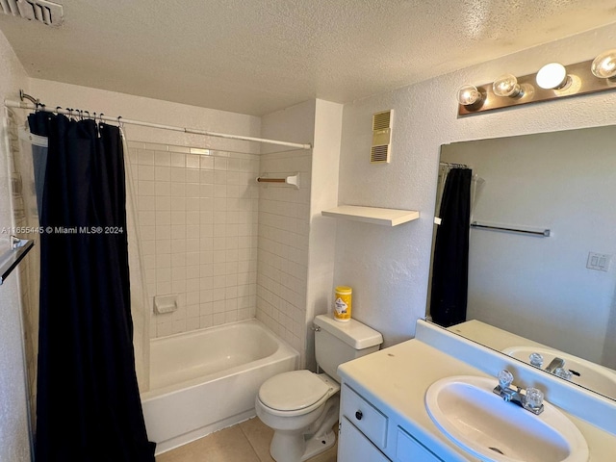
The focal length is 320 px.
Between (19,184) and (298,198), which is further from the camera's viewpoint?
(298,198)

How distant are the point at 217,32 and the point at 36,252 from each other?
137cm

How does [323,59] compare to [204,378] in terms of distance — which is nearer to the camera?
[323,59]

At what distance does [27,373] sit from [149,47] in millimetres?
1556

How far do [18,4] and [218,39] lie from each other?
24.8 inches

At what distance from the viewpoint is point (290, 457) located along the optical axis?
179cm

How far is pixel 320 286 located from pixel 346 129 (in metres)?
1.11

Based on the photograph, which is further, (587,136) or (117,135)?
(117,135)

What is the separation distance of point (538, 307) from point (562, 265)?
20cm

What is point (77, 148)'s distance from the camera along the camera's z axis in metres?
1.37

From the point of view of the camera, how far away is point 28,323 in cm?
148

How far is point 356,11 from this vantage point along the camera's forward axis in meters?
1.04

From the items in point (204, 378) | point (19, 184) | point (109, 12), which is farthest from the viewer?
point (204, 378)

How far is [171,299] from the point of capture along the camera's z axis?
2.51 meters

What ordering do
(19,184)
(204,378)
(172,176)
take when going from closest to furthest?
(19,184) → (204,378) → (172,176)

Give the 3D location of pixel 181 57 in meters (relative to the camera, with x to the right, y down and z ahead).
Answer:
(-0.59, -0.80, 1.46)

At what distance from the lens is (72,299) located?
140 centimetres

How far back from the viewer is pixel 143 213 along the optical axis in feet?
7.64

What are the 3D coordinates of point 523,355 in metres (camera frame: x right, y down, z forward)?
(0.89, 0.51, 1.31)

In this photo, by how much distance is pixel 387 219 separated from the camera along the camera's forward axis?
5.25 ft

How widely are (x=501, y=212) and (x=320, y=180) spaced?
3.66 ft

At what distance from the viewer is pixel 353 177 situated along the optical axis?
6.91ft

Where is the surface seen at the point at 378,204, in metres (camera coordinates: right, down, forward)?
(0.43, -0.16, 1.92)
